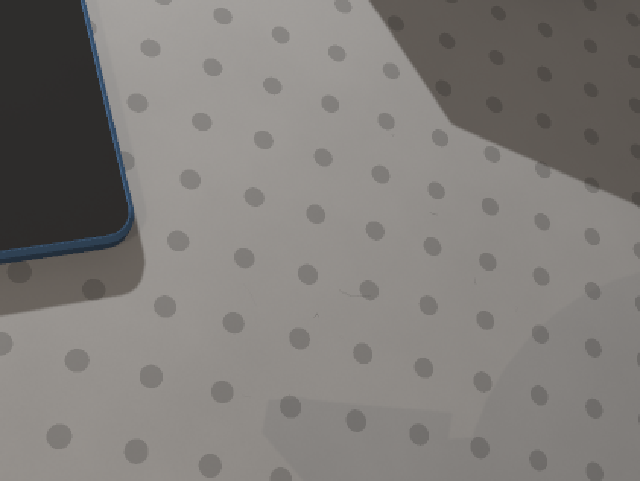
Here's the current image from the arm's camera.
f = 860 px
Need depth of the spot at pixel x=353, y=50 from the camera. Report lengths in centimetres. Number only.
32.0
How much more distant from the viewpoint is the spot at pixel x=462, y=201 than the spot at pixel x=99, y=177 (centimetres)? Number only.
5.7
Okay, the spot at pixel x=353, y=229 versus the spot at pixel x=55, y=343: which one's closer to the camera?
spot at pixel x=55, y=343
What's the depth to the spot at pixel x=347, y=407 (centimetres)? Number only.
27.0
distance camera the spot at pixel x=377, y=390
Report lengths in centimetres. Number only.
27.6
